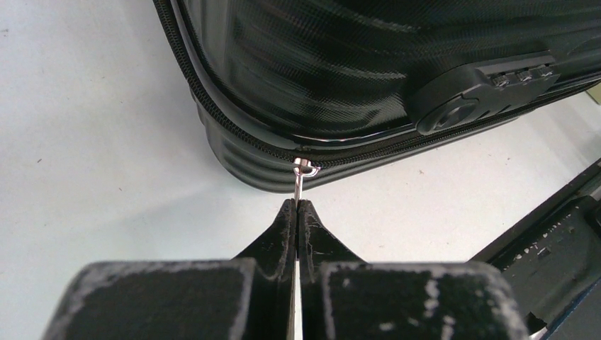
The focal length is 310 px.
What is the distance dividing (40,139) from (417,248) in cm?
30.1

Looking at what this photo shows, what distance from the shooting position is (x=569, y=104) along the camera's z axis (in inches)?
15.60

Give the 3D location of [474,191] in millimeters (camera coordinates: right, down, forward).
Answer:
(171, 20, 299)

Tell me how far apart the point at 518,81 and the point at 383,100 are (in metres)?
0.06

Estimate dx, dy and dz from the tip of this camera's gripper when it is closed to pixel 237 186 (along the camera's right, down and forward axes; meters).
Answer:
(-0.049, -0.005, 0.089)

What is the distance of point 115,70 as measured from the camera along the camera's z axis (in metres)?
0.25

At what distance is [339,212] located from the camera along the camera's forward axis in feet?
0.83

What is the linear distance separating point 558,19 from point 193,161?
22.5 cm

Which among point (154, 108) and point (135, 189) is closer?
point (135, 189)

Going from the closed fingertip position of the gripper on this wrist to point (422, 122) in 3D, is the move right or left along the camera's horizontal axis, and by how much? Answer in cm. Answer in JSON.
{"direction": "right", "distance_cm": 5.0}

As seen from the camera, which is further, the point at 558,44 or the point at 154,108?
the point at 154,108

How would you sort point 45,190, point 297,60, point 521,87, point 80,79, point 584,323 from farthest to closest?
point 584,323, point 80,79, point 45,190, point 521,87, point 297,60

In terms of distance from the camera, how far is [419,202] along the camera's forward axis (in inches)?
10.92

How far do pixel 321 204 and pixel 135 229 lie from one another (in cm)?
13.8

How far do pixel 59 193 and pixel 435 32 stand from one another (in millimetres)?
241

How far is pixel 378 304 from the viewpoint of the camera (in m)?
0.03

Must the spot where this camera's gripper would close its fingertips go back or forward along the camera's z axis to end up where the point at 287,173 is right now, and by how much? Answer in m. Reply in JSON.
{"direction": "forward", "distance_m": 0.035}

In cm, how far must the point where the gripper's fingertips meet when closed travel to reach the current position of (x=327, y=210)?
10.5

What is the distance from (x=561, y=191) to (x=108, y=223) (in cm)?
44.1

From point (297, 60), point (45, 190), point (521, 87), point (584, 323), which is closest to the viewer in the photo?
point (297, 60)

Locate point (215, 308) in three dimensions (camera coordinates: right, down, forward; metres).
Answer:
(-0.009, 0.014, 0.031)

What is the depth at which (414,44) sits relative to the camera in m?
0.09

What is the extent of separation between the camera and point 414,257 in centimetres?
25.6

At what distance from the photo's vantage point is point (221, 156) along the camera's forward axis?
7.93 inches

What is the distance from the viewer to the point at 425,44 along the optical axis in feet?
0.31

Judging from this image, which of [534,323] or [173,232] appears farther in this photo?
[534,323]

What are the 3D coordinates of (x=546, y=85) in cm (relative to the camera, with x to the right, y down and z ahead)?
(11.6, -4.1, 14.3)
